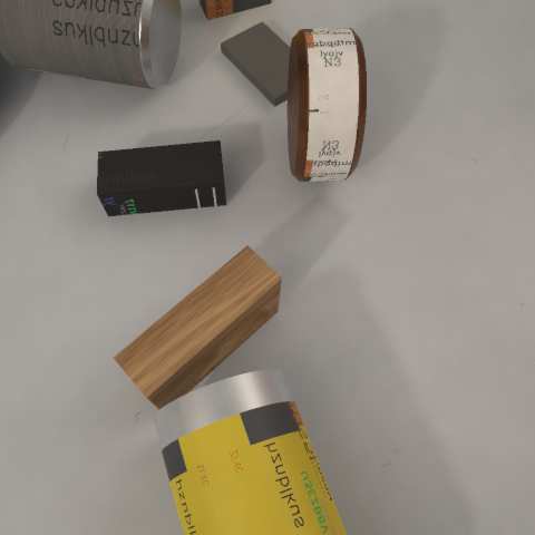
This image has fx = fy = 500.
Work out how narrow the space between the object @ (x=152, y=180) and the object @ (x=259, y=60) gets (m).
0.06
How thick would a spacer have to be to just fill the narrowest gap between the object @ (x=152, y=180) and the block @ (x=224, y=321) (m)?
0.05
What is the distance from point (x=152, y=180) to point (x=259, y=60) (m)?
0.13
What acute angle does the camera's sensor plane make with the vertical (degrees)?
65
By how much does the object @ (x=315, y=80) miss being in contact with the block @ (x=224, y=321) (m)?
0.06
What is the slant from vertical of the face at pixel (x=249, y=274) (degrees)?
90
